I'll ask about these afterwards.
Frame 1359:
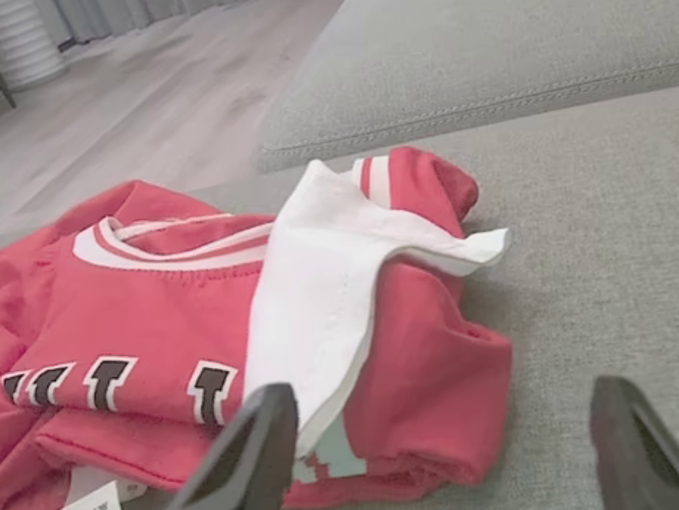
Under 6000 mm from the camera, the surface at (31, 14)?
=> yes
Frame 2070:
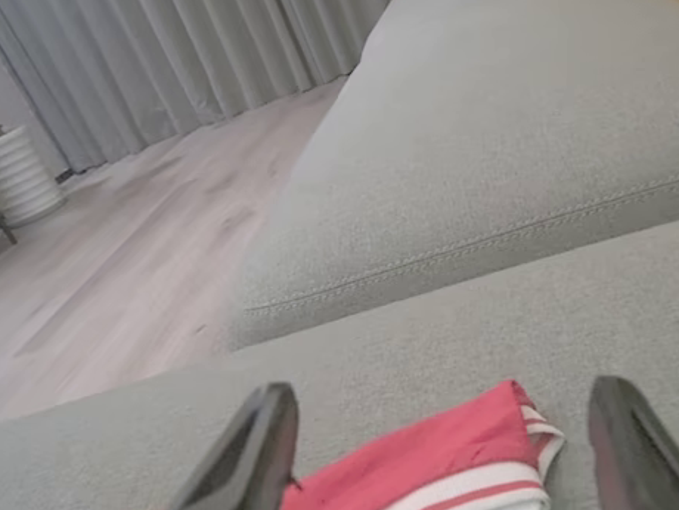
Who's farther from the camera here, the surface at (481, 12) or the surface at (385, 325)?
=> the surface at (481, 12)
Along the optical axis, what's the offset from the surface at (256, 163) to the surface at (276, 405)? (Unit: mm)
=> -2608 mm
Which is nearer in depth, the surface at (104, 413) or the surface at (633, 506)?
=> the surface at (633, 506)
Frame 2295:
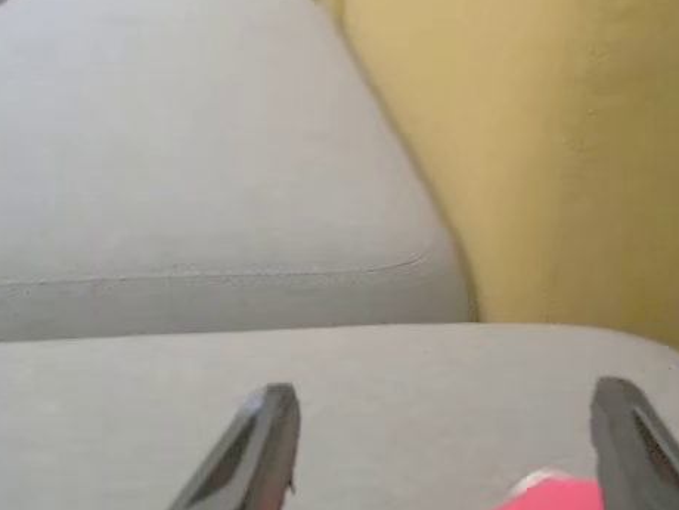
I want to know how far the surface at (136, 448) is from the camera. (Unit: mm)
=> 298 mm
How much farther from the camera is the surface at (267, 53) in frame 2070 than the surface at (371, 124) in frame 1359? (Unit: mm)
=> 3105 mm
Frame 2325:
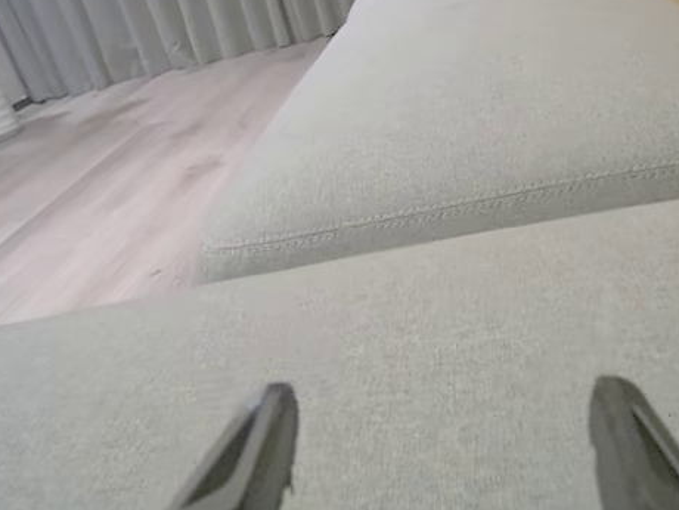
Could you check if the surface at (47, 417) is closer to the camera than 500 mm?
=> yes
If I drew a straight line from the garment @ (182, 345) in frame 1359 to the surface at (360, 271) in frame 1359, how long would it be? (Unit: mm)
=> 67 mm
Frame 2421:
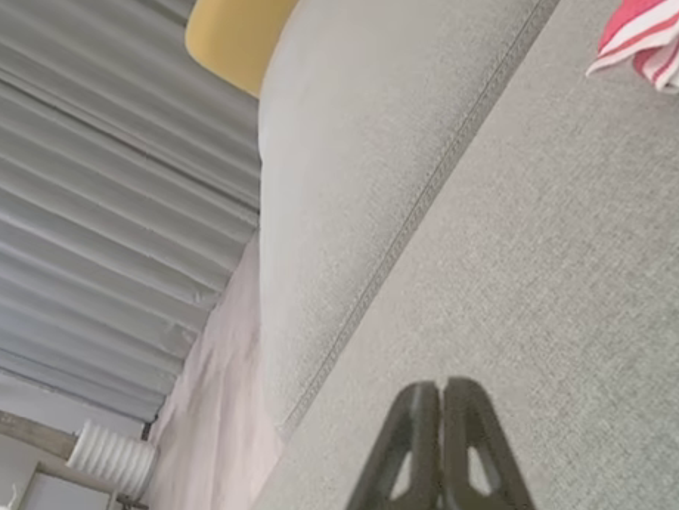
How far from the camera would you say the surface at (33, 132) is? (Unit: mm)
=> 3637 mm
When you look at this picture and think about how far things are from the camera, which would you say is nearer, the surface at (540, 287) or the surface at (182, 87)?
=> the surface at (540, 287)
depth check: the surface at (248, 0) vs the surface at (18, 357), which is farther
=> the surface at (18, 357)
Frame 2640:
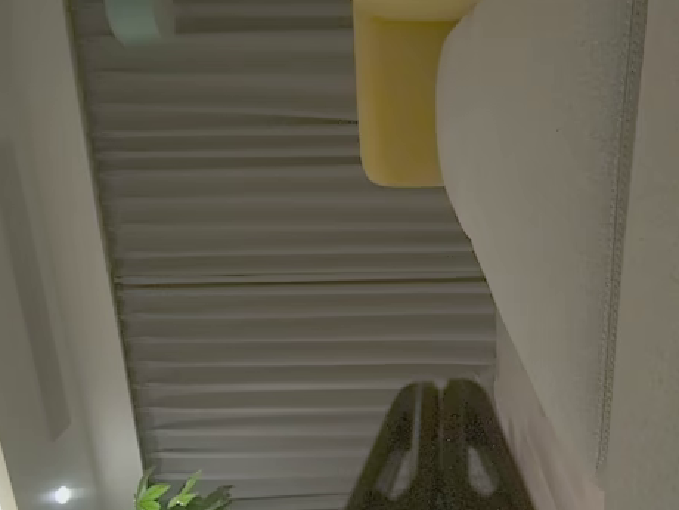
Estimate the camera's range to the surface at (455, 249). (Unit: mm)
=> 3777 mm
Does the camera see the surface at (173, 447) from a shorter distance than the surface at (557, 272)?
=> no
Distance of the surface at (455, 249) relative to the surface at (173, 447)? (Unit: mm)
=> 1942 mm
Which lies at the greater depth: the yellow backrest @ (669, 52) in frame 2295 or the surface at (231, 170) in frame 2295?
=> the surface at (231, 170) in frame 2295
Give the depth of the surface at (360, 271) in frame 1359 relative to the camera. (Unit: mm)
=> 197 mm
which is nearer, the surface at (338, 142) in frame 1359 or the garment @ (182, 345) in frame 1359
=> the garment @ (182, 345) in frame 1359
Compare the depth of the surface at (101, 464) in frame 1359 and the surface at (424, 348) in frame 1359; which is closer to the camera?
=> the surface at (424, 348) in frame 1359
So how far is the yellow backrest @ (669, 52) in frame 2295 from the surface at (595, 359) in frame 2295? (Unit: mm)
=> 188 mm
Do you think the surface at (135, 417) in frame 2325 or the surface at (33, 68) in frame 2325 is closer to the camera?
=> the surface at (135, 417) in frame 2325
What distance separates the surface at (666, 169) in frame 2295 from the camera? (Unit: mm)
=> 454 mm
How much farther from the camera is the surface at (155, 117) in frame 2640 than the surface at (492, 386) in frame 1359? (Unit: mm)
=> 3567 mm
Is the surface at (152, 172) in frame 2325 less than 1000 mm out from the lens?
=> no
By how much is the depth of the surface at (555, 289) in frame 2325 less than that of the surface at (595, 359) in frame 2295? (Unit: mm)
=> 74 mm
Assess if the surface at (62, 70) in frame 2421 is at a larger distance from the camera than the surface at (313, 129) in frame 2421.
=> yes
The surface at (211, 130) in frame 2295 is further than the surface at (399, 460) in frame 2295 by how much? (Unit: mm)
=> 394 mm
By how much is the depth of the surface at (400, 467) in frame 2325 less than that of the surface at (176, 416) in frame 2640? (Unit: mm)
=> 3890 mm
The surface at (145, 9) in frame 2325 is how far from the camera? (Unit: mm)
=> 3740 mm
